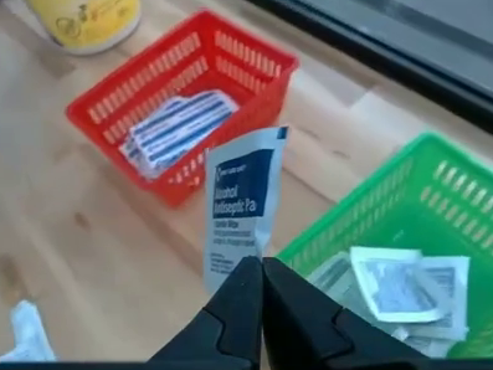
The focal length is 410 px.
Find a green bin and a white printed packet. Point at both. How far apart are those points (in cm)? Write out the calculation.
Green bin: pixel (435, 205), depth ≈ 27.6 cm
White printed packet: pixel (404, 297), depth ≈ 22.1 cm
Offset across the image ≈ 6.8 cm
Depth offset = 27.6 − 22.1 = 5.5 cm
Distance = √(offset across the image² + depth offset²) = √(6.8² + 5.5²) = 8.7 cm
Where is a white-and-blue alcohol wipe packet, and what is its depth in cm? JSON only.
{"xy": [245, 162], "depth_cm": 11.8}
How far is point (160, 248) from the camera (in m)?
0.305
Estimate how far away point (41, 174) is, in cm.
35.9
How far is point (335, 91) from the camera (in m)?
0.355
